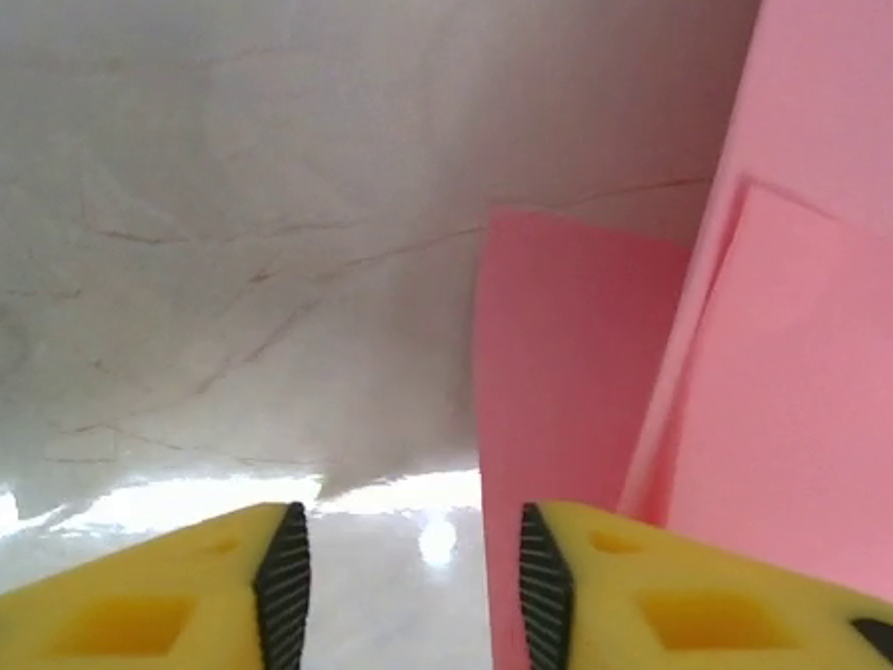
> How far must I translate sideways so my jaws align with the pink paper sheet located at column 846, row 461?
Right: 0.061 meters
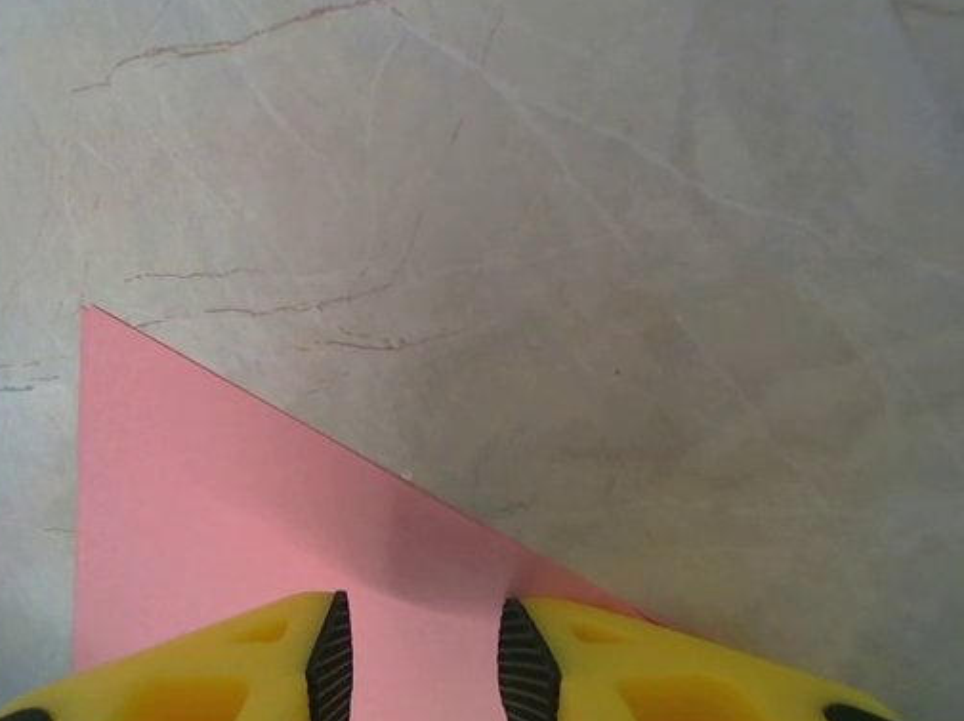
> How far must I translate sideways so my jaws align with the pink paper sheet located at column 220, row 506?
Left: 0.031 meters
